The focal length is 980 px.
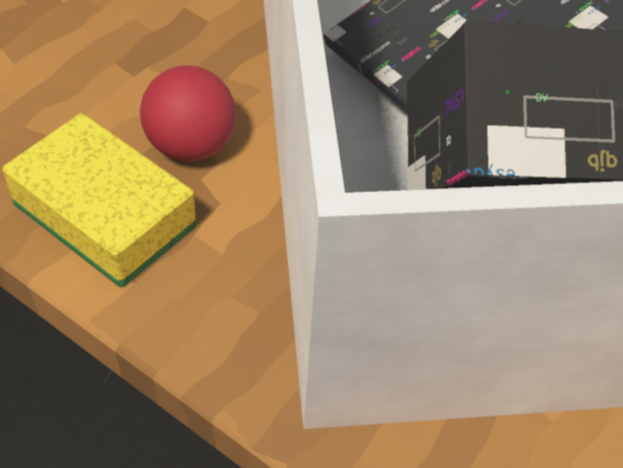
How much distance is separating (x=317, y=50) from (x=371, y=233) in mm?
92

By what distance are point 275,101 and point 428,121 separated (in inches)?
6.01

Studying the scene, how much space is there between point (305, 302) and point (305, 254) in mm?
25

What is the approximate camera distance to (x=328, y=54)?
66.5cm

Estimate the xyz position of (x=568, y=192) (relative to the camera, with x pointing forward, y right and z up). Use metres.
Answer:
(0.375, 0.099, 0.016)

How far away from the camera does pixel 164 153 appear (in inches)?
23.03

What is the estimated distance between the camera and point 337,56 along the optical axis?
0.664m

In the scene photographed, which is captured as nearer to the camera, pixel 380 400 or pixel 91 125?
pixel 380 400

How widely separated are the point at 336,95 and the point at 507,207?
0.289 metres

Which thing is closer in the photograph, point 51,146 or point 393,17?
point 51,146

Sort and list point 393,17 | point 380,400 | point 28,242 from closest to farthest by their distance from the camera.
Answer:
1. point 380,400
2. point 28,242
3. point 393,17

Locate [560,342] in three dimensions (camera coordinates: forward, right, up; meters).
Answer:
(0.452, 0.115, -0.050)

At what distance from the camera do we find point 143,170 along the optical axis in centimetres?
55.4

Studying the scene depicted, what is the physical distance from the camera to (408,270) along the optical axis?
0.395m

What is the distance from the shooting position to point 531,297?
419 millimetres

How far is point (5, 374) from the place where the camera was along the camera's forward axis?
4.062ft

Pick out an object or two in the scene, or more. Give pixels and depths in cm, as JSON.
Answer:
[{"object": "ball", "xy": [188, 113], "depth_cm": 56.2}, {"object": "sponge", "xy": [101, 198], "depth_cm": 54.1}, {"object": "box", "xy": [578, 107], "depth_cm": 43.3}]

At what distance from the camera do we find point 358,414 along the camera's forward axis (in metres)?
0.490
